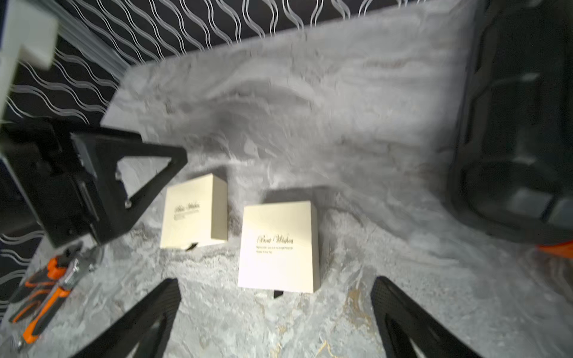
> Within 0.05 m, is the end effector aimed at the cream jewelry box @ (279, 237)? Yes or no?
no
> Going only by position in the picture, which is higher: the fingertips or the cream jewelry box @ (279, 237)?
the cream jewelry box @ (279, 237)
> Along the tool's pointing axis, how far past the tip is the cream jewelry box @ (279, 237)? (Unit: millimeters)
~99 mm
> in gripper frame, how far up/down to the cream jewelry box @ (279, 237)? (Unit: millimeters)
down 62 mm
